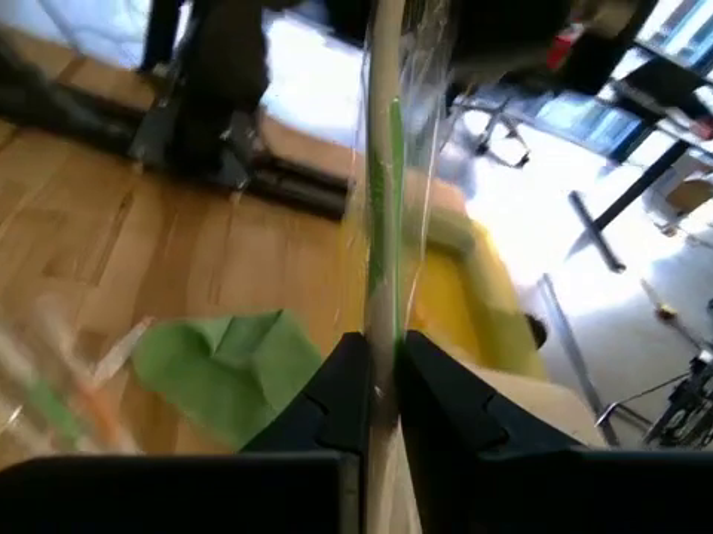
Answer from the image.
The front-to-back separation from pixel <46, 251> back to pixel <651, 281> is 2.56 metres.
Pixel <532, 300> sits 2.27 metres from the camera.
A straight line from pixel <654, 86> to pixel <514, 298> would be 2.39 metres long.
Along the camera's viewing axis, pixel <510, 125> is 3.63 metres out.
